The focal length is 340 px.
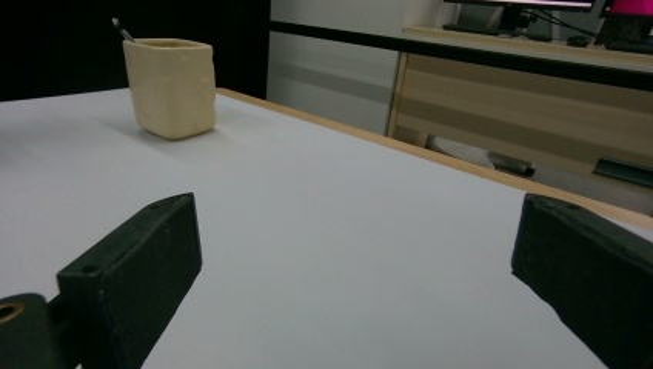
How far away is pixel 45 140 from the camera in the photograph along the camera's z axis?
0.382 m

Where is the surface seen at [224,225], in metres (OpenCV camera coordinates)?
(-0.082, 0.033, 0.271)

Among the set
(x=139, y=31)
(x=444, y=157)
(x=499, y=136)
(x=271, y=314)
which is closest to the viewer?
(x=271, y=314)

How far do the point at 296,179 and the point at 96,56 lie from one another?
950mm

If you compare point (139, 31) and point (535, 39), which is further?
point (535, 39)

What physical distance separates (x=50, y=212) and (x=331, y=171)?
0.257 m

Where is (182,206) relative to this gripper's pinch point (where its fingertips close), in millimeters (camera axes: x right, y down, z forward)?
(-44, -1, -30)

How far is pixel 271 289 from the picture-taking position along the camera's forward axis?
0.215 meters

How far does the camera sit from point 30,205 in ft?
0.886

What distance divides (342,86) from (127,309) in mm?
1668

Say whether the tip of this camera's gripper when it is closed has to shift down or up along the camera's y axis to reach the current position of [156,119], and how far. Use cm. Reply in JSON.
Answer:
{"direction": "up", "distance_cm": 8.5}

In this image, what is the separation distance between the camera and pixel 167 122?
1.305 ft

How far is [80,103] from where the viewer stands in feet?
1.688

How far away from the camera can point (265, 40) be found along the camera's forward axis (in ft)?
5.148

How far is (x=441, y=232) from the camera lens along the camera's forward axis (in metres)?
0.291

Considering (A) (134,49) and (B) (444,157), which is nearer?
(A) (134,49)

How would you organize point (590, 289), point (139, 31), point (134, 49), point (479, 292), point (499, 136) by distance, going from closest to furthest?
1. point (590, 289)
2. point (479, 292)
3. point (134, 49)
4. point (139, 31)
5. point (499, 136)

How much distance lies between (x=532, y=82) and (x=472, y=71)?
0.218m

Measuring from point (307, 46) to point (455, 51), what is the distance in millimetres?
844

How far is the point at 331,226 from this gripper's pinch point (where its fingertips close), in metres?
0.174

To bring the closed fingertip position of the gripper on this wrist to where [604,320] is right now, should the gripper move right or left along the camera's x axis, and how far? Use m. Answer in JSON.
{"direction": "right", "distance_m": 0.048}

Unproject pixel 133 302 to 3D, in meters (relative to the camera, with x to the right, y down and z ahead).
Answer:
(-0.037, 0.023, 0.064)

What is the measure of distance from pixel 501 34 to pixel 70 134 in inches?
62.60

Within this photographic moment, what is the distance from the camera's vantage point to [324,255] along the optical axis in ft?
0.817

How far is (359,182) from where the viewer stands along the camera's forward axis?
0.362 m

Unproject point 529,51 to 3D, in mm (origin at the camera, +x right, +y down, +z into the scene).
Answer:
(717, -469, 1172)
